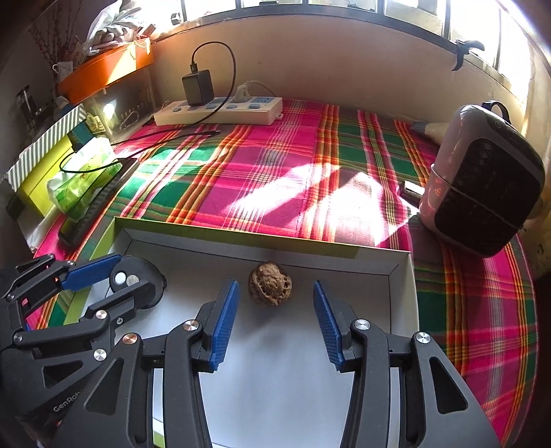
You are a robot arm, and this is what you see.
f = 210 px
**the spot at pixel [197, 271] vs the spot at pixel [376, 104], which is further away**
the spot at pixel [376, 104]

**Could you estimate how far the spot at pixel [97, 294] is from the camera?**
13.1 cm

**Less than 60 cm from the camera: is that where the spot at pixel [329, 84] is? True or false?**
true

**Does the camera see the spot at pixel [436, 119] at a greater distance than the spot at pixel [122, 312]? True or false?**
true

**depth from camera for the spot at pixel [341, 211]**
19.0 cm

